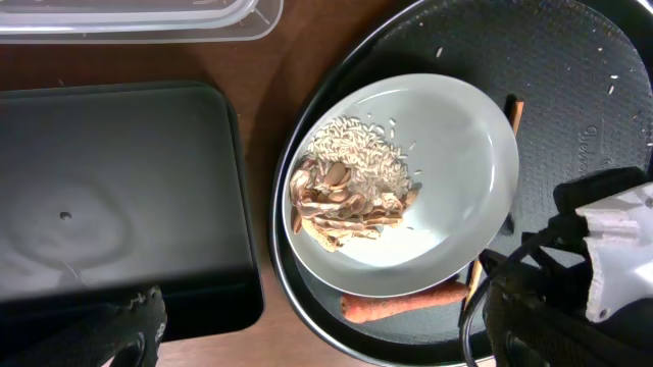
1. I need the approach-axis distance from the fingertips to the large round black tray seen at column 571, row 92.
194 mm
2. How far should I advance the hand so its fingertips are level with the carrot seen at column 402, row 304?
148 mm
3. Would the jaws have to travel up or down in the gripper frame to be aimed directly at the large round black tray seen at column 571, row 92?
up
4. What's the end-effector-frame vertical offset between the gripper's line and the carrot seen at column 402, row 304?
155 mm down
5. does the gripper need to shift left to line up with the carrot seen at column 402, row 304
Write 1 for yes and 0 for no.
0
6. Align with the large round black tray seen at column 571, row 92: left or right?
right
